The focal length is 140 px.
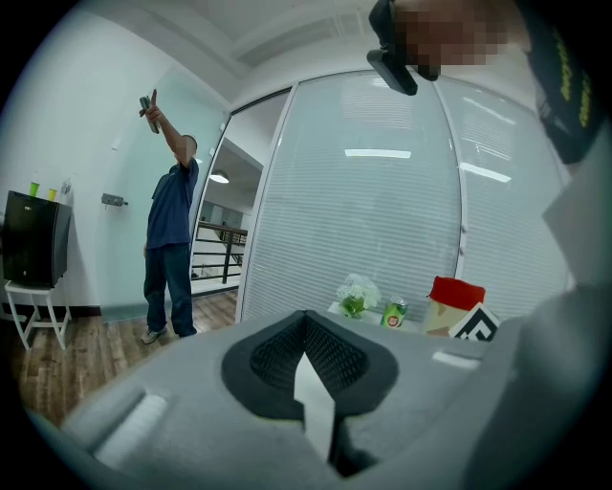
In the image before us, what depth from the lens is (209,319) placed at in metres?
1.295

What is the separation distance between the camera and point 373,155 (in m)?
0.628

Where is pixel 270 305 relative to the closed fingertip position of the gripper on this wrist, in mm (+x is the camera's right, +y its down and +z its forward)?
(-221, 320, 689)

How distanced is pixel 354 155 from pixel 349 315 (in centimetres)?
74.5

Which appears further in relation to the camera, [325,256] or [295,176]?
[295,176]

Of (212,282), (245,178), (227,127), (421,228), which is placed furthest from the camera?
(245,178)

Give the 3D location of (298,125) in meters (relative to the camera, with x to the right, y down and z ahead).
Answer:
(-0.049, -0.794, 0.819)

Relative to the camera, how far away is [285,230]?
79.2 centimetres

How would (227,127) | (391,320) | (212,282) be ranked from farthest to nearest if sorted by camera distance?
(212,282)
(227,127)
(391,320)

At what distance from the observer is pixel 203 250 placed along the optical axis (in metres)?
1.802

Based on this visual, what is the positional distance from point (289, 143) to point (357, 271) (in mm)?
883

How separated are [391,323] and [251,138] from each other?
8.040 ft

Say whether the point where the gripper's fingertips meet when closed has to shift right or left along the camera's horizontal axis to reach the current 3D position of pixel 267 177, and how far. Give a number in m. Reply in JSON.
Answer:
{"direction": "left", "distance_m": 0.260}

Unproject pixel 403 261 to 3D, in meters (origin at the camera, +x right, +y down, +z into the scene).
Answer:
(0.419, 0.082, 0.552)

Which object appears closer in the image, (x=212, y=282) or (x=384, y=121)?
(x=384, y=121)

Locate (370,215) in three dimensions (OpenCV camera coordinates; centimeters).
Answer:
(29.5, -12.4, 62.3)

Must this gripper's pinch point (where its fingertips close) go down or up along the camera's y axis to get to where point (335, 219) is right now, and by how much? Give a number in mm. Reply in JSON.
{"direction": "up", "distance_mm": 167}

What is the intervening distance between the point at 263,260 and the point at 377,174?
77.4 cm

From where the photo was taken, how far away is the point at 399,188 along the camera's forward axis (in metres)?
0.576

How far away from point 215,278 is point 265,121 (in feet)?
8.381

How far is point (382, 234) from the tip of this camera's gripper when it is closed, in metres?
0.596

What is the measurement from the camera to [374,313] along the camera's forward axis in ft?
1.701

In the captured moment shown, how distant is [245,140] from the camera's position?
1683 millimetres

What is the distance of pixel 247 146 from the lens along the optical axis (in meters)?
1.766

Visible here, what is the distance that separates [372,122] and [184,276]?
1.520 metres

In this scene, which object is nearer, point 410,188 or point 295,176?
point 410,188

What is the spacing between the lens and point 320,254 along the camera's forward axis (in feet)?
2.305
